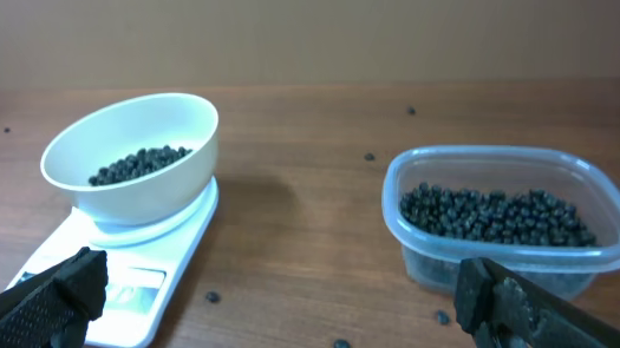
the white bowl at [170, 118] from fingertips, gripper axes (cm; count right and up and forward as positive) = (-13.2, -9.4, 33.6)
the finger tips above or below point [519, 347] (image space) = above
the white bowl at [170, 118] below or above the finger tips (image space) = above
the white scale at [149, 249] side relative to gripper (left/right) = left
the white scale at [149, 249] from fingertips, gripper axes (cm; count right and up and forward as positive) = (-12.3, -16.8, 20.0)
